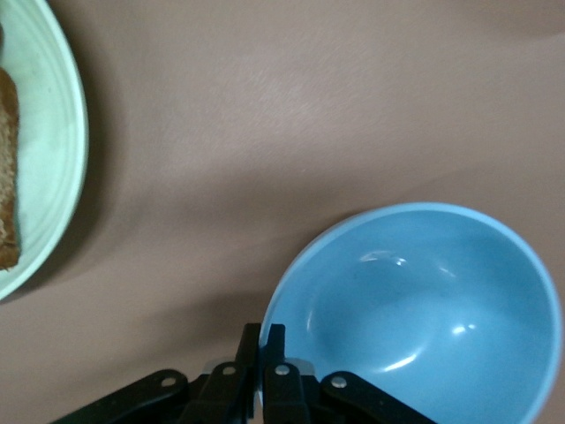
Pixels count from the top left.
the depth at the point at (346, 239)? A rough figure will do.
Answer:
173 mm
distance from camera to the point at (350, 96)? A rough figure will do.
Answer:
176 mm
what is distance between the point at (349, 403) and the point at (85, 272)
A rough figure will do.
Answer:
157 mm
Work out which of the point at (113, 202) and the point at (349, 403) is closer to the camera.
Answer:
The point at (349, 403)
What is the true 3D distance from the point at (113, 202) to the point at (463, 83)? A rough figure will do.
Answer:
195 mm
